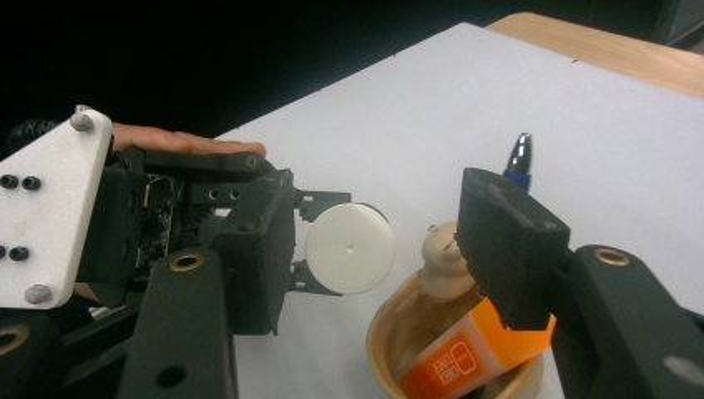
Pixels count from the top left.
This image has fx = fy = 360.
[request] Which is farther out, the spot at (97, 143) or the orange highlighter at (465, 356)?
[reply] the orange highlighter at (465, 356)
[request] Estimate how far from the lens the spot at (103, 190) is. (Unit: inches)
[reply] about 5.5 inches
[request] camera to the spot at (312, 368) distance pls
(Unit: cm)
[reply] about 23.7 centimetres
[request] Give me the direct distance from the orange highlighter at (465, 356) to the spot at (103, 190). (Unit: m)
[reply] about 0.161 metres
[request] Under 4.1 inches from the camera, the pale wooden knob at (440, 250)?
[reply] no
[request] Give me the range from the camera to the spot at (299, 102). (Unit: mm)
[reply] about 503 millimetres
